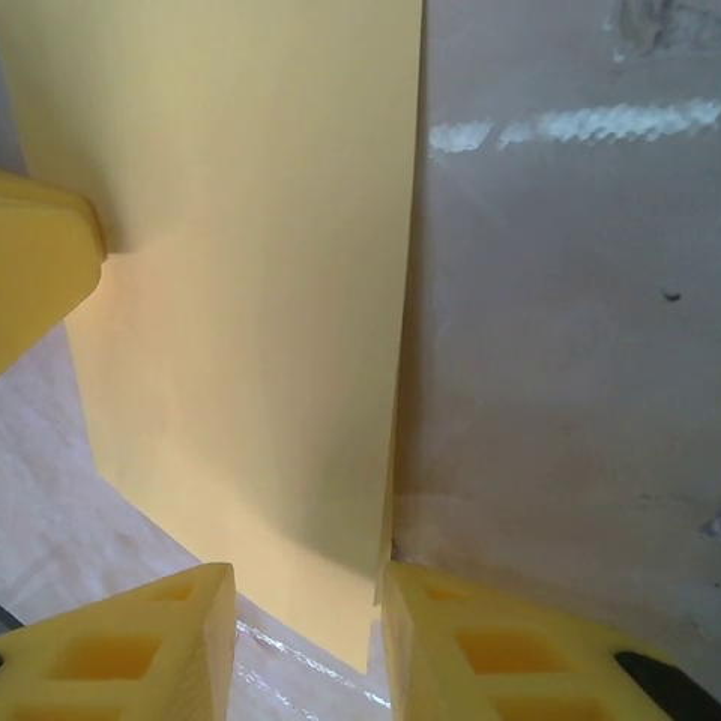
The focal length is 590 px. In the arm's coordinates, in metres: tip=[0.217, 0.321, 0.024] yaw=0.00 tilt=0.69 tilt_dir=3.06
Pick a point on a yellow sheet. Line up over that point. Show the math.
Yellow sheet: pixel (235, 134)
Going straight down, the gripper lands at: (358, 545)
Error right in the picture: about -0.024 m
Error up in the picture: about 0.067 m
Picture right, in the arm's axes = (cos(yaw), sin(yaw)) = (cos(0.00), sin(0.00)) = (1.000, 0.000)
Picture up, in the arm's axes = (-sin(yaw), cos(yaw)) = (0.000, 1.000)
Move = error right * picture right + error up * picture up = -0.024 * (1.000, 0.000) + 0.067 * (0.000, 1.000) = (-0.024, 0.067) m
Target = tip + move = (0.217, 0.321) + (-0.024, 0.067) = (0.193, 0.388) m
Length of the move = sqrt((-0.024)^2 + 0.067^2) = 0.071 m
Lined up to begin with (within 0.02 m)? 0.071 >= 0.02, so no
